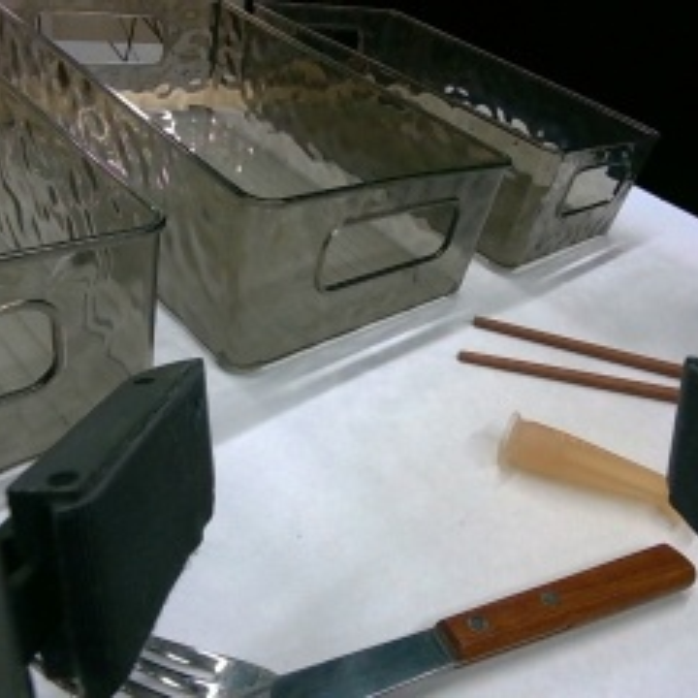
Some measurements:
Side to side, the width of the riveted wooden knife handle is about 0.014 m.
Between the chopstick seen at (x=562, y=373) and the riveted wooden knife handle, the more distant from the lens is the chopstick.
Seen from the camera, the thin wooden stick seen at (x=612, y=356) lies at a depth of 0.329 m.
